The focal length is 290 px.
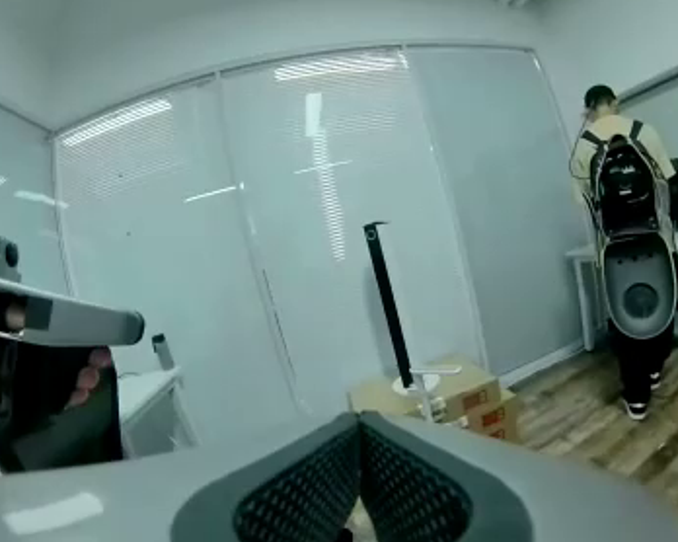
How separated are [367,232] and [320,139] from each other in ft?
2.206

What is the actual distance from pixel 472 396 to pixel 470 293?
68.5cm

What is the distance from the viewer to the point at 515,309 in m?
1.751

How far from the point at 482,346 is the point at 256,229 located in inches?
60.62

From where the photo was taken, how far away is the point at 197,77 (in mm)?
1493

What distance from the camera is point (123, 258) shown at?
58.22 inches

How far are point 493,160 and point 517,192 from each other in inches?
10.48

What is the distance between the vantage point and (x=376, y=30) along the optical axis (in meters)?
1.621

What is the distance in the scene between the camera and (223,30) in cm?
152.2

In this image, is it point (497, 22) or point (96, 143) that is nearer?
point (96, 143)

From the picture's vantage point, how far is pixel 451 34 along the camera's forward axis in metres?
1.675

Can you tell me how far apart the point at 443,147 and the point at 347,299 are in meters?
1.106

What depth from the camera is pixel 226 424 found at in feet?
5.120

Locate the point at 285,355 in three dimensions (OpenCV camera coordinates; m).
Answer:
(-0.301, 0.472, 1.603)

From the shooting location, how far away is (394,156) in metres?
1.648

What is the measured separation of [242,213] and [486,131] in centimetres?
162.9

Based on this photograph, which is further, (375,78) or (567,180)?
(567,180)

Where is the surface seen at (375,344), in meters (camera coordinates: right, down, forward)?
(0.204, 0.422, 1.656)

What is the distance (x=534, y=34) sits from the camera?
1744 mm

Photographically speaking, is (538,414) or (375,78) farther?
(375,78)

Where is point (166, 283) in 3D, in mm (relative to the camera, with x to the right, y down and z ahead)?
(-950, 71, 1512)
